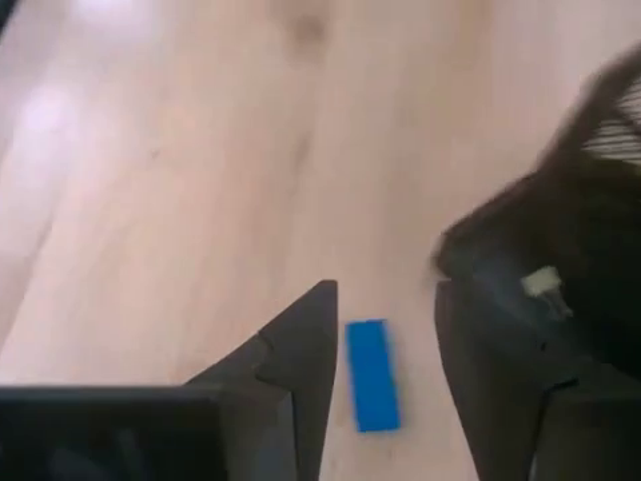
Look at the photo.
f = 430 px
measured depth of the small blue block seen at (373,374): 19.6 centimeters
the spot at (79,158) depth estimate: 27.1 centimeters
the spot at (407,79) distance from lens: 26.0 centimeters
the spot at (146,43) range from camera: 29.8 centimeters
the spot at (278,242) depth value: 23.4 centimeters
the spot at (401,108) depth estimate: 25.4 centimeters
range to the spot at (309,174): 24.6 centimeters
